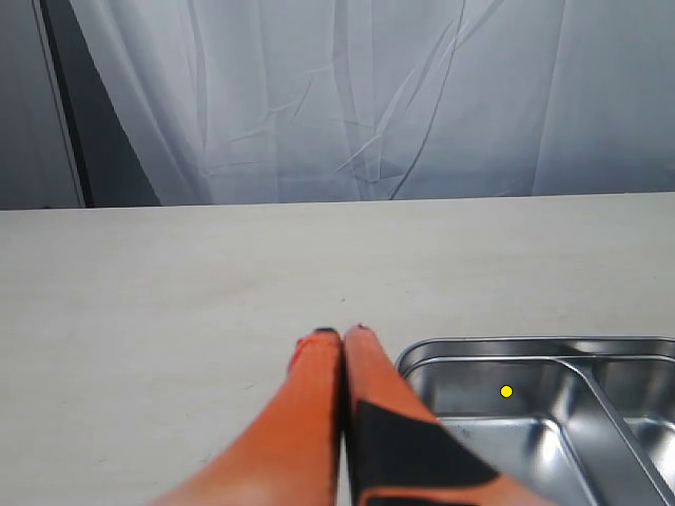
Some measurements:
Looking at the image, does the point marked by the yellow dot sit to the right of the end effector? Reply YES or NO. YES
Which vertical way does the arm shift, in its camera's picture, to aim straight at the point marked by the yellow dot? Down, in the image.
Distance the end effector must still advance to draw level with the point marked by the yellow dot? About 0.194 m.
